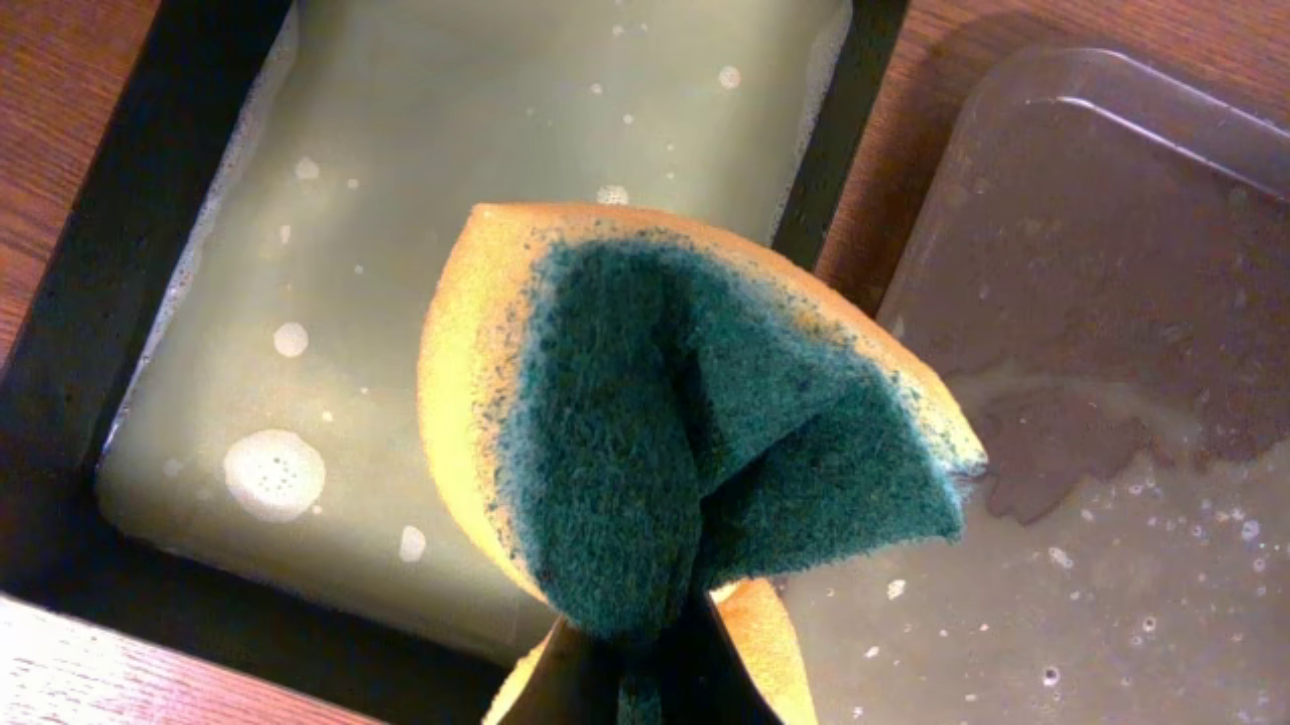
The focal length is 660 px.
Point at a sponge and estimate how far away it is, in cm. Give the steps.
Location: (692, 436)
Endpoints: (611, 641), (759, 247)
Size in the image = sqrt((759 - 611)**2 + (641 - 247)**2) = 421 px
Physical size ~ 5.0 cm
Distance = focal length * physical size / size in the image = 660 * 5.0 / 421 = 7.8 cm
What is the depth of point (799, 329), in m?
0.08
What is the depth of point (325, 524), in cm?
20.5
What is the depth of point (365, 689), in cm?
17.7
